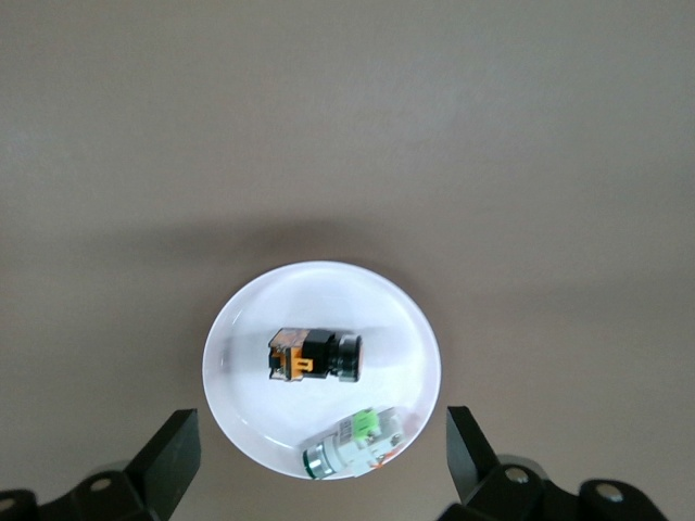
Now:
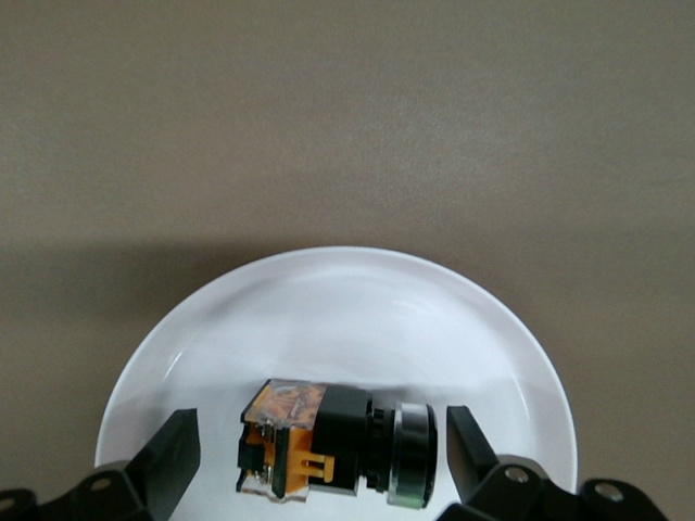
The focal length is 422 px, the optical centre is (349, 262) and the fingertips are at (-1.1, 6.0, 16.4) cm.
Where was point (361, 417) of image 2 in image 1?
[324, 342]
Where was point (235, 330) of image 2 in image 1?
[263, 304]
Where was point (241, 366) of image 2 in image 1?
[268, 322]
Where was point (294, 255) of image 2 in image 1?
[289, 266]
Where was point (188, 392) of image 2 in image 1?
[242, 336]
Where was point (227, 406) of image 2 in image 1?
[262, 342]
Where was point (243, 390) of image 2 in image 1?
[269, 333]
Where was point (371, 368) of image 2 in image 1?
[334, 319]
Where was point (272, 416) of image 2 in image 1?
[282, 343]
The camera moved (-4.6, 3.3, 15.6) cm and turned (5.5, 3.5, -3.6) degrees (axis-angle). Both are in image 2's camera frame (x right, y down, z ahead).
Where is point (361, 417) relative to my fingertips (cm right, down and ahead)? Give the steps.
In image 1: (324, 342)
Lens distortion: small
Corrected for the turn = (324, 342) rotated by (-5.5, -3.5, 3.6) degrees = (291, 383)
Shift in x = 291 − 361 = -70 px
Pixels from centre = 291 − 349 = -58 px
Depth = (focal length × move right − pixels from centre × move ahead) / shift = (422 × (-4.6) − (-58) × 15.6) / (-70) = (-1941.2 − (-904.8)) / (-70) = -1036.4 / (-70) = 14.8 cm
Right of the camera = (x − centre x) × depth / focal length = (361 − 349) × 14.8 / 422 = 0.4 cm
Down from the camera = (y − centre y) × depth / focal length = (417 − 262) × 14.8 / 422 = 5.4 cm
Offset = (right, down, depth) − fingertips = (0.4, 5.4, 14.8) − (-1.1, 6.0, 16.4) = (1.5, -0.6, -1.6) cm
Between the fingers? yes
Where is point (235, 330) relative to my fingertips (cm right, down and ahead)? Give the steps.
In image 1: (263, 304)
Lens distortion: small
Corrected for the turn = (263, 304) rotated by (-5.5, -3.5, 3.6) degrees = (231, 340)
Shift in y = 340 − 330 = 10 px
Pixels from centre = 340 − 262 = 78 px
Depth = (focal length × move down − pixels from centre × move ahead) / shift = (422 × 3.3 − 78 × 15.6) / 10 = (1392.6 − 1216.8) / 10 = 175.8 / 10 = 17.6 cm
Right of the camera = (x − centre x) × depth / focal length = (235 − 349) × 17.6 / 422 = -4.8 cm
Down from the camera = (y − centre y) × depth / focal length = (330 − 262) × 17.6 / 422 = 2.8 cm
Offset = (right, down, depth) − fingertips = (-4.8, 2.8, 17.6) − (-1.1, 6.0, 16.4) = (-3.7, -3.2, 1.2) cm
Between the fingers? no
